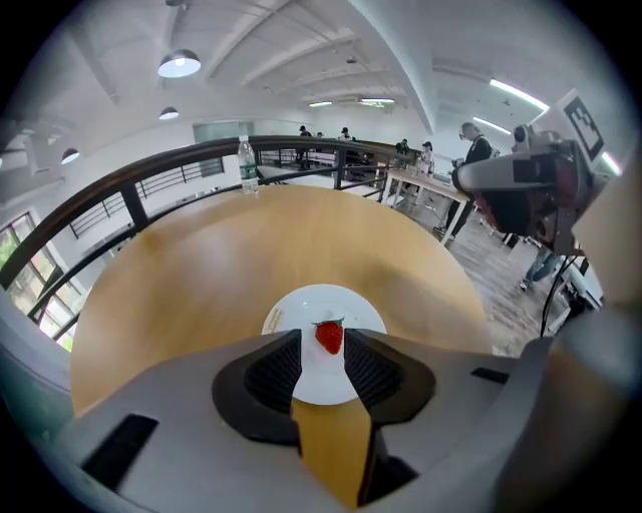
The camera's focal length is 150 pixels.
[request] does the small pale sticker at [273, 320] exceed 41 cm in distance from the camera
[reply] no
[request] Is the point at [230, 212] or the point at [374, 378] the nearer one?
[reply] the point at [374, 378]
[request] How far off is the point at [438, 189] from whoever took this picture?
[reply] roughly 132.1 cm
